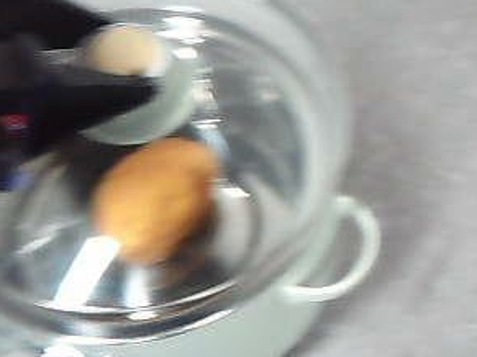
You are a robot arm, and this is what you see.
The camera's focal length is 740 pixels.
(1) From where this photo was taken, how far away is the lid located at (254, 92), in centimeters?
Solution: approx. 49.2 cm
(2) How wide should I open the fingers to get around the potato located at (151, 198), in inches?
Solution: approx. 3.4 in
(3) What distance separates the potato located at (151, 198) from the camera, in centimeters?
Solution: approx. 46.8 cm
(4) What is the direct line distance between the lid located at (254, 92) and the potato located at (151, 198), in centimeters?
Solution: approx. 9.9 cm
